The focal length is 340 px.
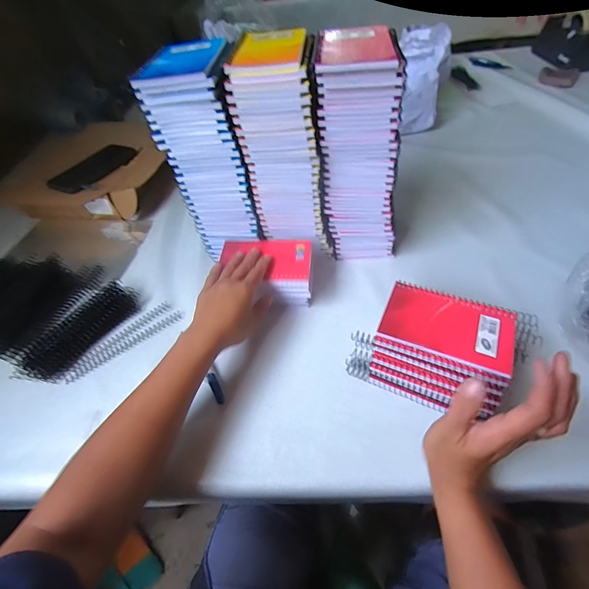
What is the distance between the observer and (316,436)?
37.4 centimetres

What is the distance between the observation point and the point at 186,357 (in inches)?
13.96

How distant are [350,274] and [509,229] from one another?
278 mm

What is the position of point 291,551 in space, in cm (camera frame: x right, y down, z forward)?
(-0.5, 34.0, 44.4)

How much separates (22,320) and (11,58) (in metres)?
1.009

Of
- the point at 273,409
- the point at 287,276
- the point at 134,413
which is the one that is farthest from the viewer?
the point at 287,276

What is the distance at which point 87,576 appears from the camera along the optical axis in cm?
26.2

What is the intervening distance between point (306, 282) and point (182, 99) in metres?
0.253

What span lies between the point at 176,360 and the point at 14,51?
1.283 meters

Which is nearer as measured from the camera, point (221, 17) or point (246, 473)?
point (246, 473)

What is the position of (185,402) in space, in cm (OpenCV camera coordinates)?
(-11.2, 11.1, 34.7)

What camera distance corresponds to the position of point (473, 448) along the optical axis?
27.6 cm

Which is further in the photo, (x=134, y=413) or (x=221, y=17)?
(x=221, y=17)

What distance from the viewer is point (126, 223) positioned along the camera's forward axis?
0.667 meters

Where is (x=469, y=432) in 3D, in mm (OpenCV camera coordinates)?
(146, 114, 279)

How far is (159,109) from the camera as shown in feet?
1.233

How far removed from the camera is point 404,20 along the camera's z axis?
5.968 ft

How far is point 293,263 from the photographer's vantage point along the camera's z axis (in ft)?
1.531

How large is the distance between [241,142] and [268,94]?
0.060m

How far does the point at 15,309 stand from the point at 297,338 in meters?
0.412

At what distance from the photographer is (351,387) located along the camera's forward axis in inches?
16.02

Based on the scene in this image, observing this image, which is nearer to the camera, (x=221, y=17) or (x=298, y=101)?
(x=298, y=101)

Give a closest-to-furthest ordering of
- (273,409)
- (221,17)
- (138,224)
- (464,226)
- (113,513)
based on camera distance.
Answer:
(113,513) → (273,409) → (464,226) → (138,224) → (221,17)
